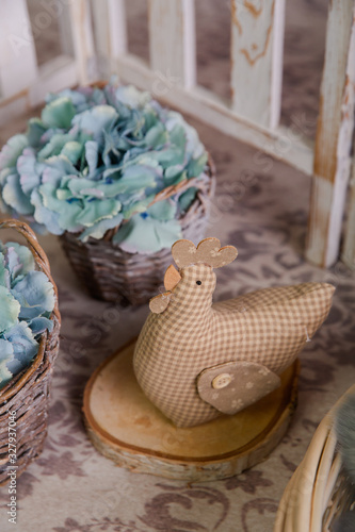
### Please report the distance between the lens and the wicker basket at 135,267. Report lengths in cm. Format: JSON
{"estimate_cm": 96.7}

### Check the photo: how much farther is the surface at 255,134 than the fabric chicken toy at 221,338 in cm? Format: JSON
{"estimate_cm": 24.8}

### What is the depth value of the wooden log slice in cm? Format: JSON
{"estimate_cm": 87.2}

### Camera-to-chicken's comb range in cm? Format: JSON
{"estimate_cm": 80.7}

